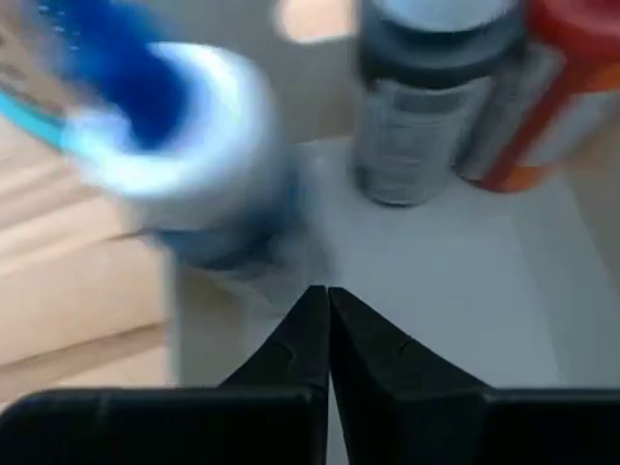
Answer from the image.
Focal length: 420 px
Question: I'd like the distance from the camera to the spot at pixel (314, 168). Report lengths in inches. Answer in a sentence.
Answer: The spot at pixel (314, 168) appears at a camera distance of 6.3 inches.

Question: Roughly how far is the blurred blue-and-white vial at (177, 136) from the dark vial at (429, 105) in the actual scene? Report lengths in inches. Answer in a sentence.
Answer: Measured point to point, the blurred blue-and-white vial at (177, 136) and the dark vial at (429, 105) are 2.3 inches apart.

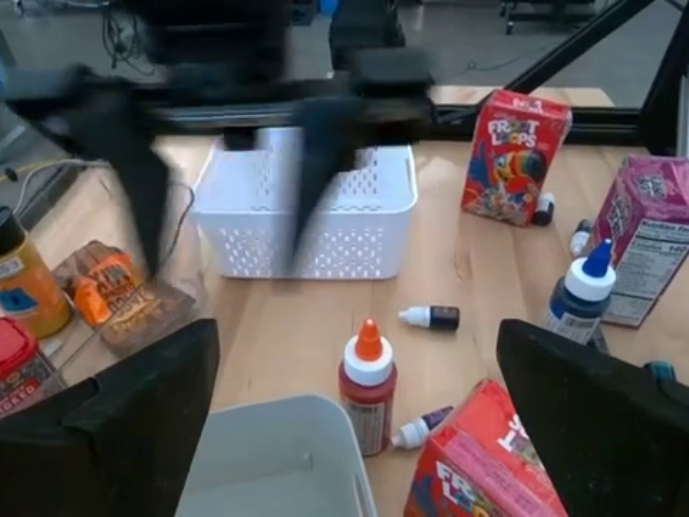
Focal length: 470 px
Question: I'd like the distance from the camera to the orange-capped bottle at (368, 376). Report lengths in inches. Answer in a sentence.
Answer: The orange-capped bottle at (368, 376) appears at a camera distance of 10.1 inches.

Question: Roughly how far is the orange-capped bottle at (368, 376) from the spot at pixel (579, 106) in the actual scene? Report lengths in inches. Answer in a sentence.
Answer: Measured point to point, the orange-capped bottle at (368, 376) and the spot at pixel (579, 106) are 23.0 inches apart.

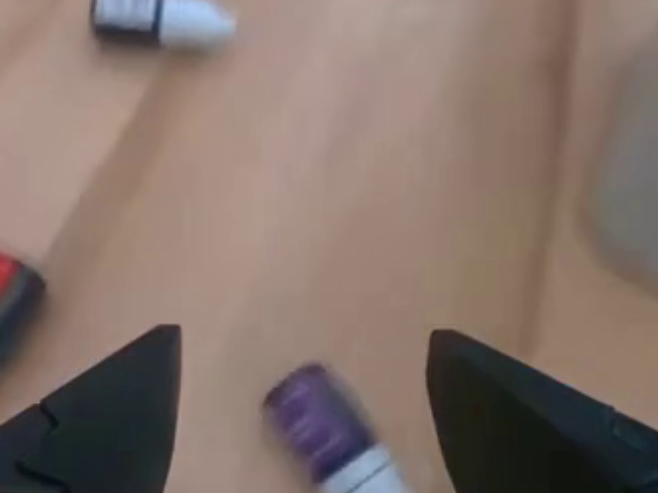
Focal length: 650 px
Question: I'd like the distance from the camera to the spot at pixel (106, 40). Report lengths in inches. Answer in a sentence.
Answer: The spot at pixel (106, 40) appears at a camera distance of 8.6 inches.

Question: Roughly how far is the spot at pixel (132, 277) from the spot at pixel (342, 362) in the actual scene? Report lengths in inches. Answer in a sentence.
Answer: Measured point to point, the spot at pixel (132, 277) and the spot at pixel (342, 362) are 2.5 inches apart.

